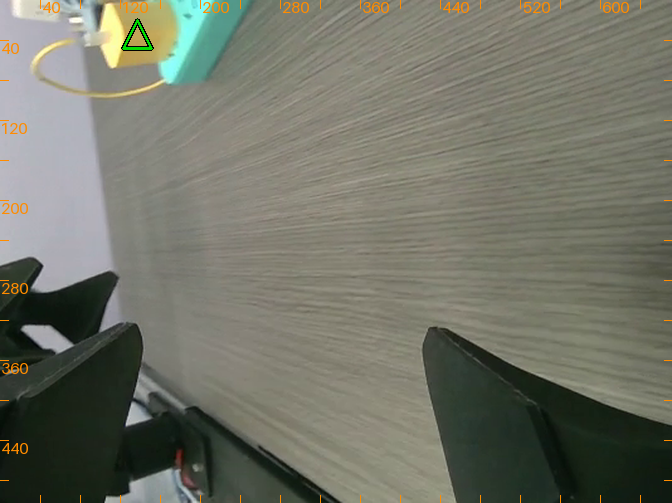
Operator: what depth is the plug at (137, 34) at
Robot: About 329 mm.
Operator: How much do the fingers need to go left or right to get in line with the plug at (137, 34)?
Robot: Left 100 mm.
